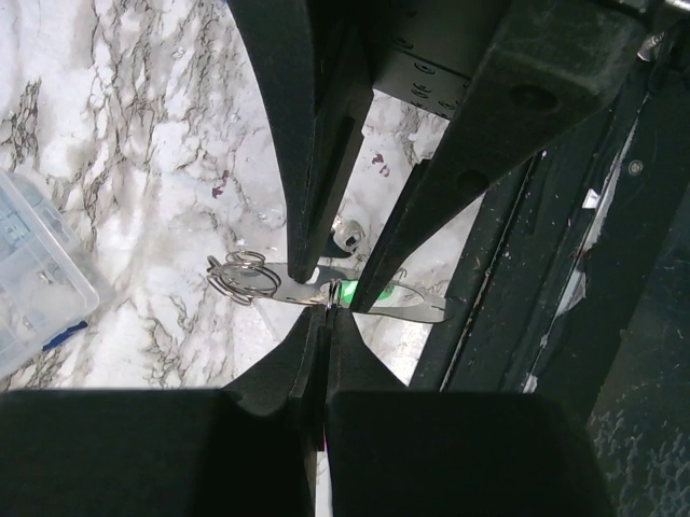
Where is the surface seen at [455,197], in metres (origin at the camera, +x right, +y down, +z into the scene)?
(0.027, -0.017, 0.107)

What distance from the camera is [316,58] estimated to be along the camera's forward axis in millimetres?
90

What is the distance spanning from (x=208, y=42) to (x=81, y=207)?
6.79 inches

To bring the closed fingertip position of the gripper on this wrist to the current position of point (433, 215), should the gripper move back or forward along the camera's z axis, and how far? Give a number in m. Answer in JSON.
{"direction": "back", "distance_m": 0.034}

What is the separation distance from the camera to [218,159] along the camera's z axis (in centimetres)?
34.7

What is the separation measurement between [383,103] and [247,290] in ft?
0.74

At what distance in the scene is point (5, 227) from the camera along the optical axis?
309 mm

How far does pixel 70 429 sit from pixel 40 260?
353mm

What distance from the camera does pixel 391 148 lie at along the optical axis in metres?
0.35

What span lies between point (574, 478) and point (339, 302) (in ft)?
0.46

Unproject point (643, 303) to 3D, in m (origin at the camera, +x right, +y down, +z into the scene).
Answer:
(0.249, 0.033, 0.354)

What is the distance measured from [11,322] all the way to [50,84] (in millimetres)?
194

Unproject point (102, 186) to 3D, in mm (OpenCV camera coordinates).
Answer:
(-205, -64, 349)

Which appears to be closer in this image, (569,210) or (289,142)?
(289,142)

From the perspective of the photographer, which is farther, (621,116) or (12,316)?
(621,116)

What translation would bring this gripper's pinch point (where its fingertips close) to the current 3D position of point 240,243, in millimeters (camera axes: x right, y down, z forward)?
(-83, -35, 203)

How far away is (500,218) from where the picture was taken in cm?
35.3

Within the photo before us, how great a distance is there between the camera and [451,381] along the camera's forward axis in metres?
0.36

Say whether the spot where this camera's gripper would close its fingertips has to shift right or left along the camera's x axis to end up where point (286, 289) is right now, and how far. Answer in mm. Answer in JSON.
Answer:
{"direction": "left", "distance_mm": 19}

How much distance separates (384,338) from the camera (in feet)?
1.18

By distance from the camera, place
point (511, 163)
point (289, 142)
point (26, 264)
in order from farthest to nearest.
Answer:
1. point (26, 264)
2. point (289, 142)
3. point (511, 163)

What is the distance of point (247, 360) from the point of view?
1.186 ft

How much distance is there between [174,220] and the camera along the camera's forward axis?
1.153 ft

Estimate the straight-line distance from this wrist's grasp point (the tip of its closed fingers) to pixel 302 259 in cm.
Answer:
2.3

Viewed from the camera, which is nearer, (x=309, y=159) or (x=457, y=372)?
(x=309, y=159)

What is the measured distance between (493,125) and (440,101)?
6.2 cm

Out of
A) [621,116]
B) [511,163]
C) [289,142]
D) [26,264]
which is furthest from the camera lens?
[621,116]
